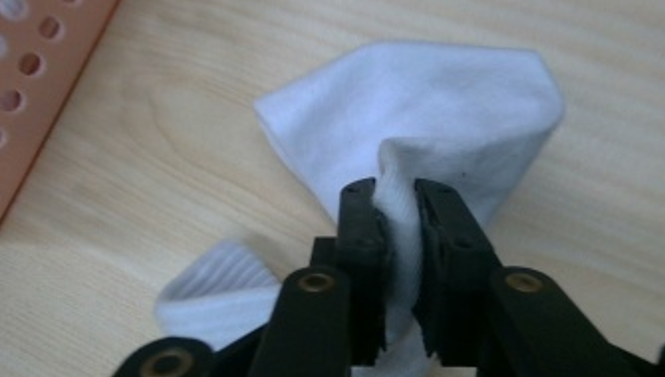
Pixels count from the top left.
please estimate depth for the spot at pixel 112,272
17 cm
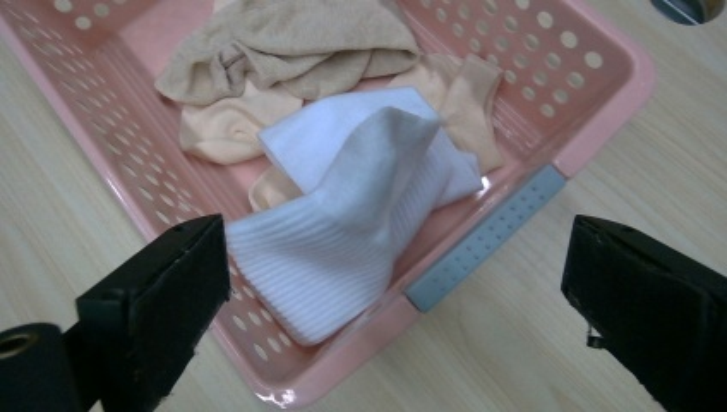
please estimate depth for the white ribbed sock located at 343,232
15 cm
